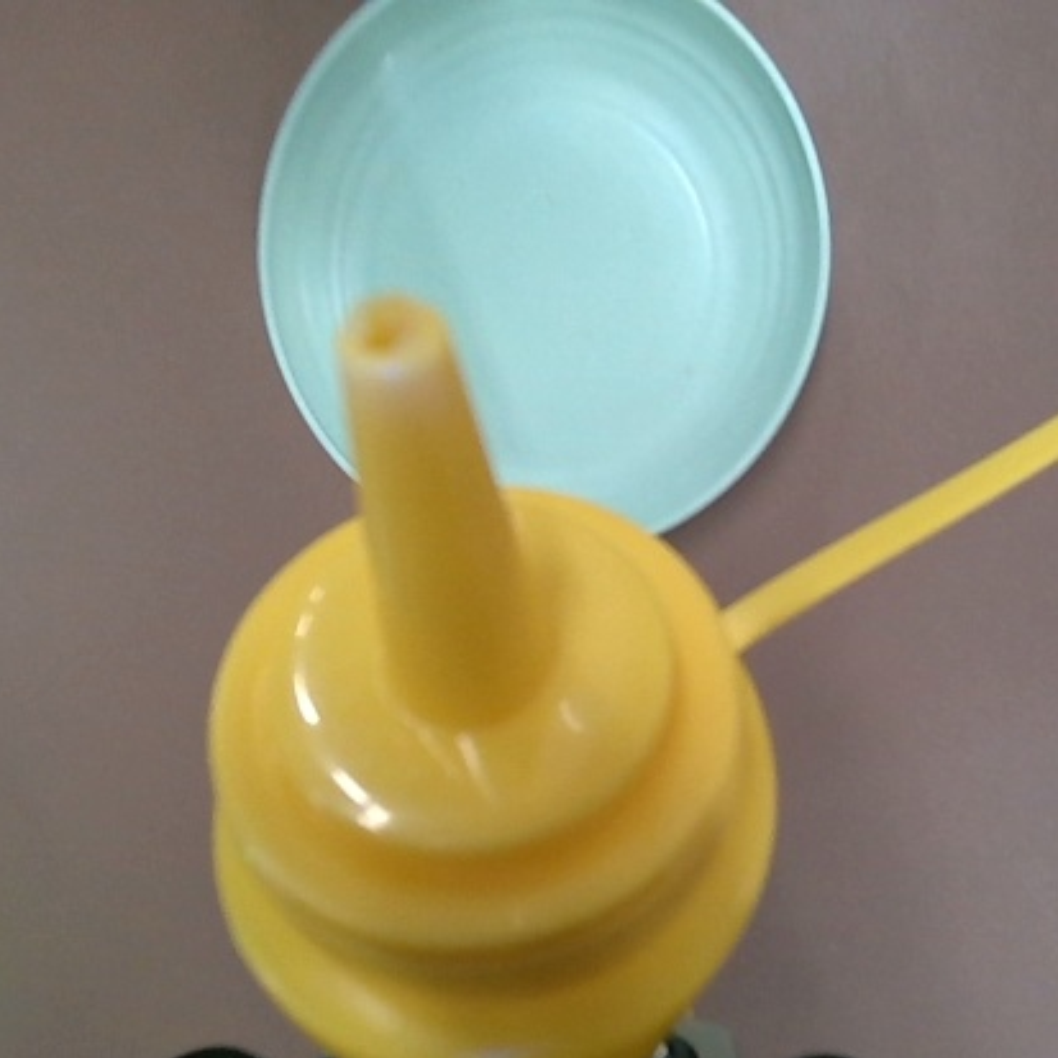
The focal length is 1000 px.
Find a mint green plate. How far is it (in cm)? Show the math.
Pixel: (587, 178)
Endpoints: (260, 265), (828, 265)
Apparent size = 828 - 260 = 568 px
Physical size ≈ 19.7 cm
Depth = focal length · physical size / apparent size = 1000 · 19.7 / 568 = 34.7 cm
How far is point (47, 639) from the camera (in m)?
0.43
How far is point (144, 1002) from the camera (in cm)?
47.1
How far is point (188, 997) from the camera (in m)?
0.47
